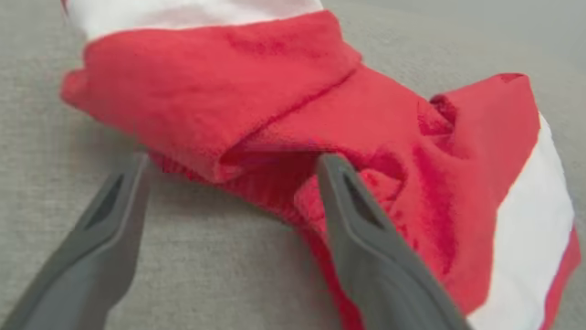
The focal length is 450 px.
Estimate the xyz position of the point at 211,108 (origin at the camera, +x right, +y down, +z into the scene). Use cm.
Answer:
(-2.6, -1.8, 14.0)

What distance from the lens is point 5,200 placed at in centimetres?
14.9

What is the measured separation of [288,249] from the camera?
18.5cm

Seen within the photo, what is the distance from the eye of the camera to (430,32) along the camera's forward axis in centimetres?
44.0

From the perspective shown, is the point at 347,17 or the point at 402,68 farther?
the point at 347,17

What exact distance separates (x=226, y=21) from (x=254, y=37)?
1.3 centimetres

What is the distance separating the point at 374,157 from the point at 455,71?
0.819 feet

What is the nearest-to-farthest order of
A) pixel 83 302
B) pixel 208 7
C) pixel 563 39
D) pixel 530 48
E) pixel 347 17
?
pixel 83 302 → pixel 208 7 → pixel 347 17 → pixel 530 48 → pixel 563 39

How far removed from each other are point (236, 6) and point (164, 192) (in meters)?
0.078

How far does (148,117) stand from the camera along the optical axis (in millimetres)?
140

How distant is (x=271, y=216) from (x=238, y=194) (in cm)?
1.7

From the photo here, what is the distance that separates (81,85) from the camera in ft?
0.480

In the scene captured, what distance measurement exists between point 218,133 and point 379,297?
0.260 feet

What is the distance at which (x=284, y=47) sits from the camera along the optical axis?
0.560 feet

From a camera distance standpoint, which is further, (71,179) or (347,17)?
(347,17)

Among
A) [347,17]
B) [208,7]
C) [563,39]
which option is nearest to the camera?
[208,7]

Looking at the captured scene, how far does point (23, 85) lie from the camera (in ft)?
0.614

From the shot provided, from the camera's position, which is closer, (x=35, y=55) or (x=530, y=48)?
(x=35, y=55)

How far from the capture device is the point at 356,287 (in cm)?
8.4

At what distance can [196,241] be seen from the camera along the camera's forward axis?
0.170 m

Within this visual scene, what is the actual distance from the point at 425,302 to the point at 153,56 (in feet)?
0.351

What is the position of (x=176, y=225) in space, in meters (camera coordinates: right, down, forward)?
(-0.045, 0.023, 0.171)

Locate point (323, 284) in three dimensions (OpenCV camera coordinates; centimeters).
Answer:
(1.2, 4.7, 18.1)
